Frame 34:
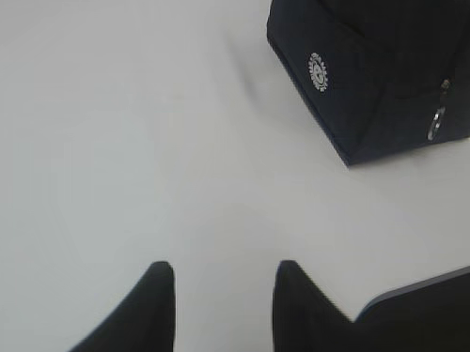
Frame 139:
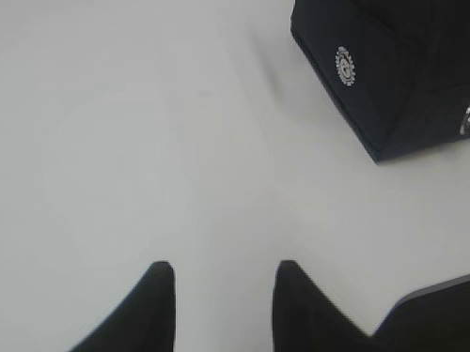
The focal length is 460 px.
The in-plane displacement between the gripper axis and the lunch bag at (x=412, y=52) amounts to 14 centimetres to the right and 4 centimetres up.
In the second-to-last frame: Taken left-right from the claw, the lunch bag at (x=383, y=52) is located 12 centimetres to the right.
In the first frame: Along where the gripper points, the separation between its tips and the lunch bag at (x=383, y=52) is 25 centimetres.
